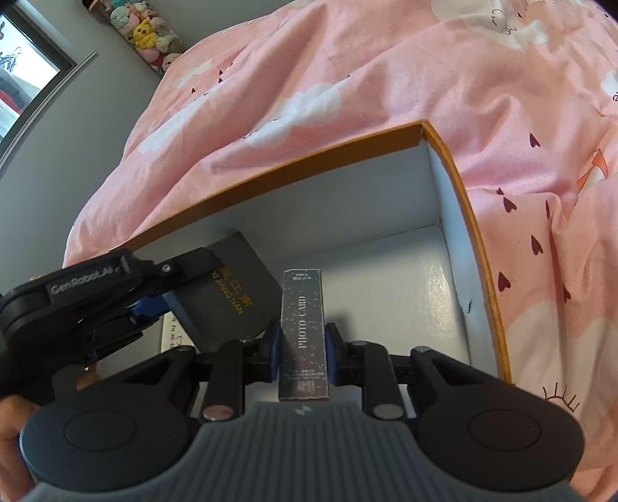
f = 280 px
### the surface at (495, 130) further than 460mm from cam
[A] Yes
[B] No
B

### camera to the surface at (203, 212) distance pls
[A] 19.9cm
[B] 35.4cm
A

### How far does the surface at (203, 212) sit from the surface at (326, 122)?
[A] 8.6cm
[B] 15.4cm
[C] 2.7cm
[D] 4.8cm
B

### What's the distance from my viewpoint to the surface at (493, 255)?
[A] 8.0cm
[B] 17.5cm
B

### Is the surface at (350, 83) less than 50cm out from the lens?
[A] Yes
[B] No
A

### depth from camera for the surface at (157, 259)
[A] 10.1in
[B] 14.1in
A

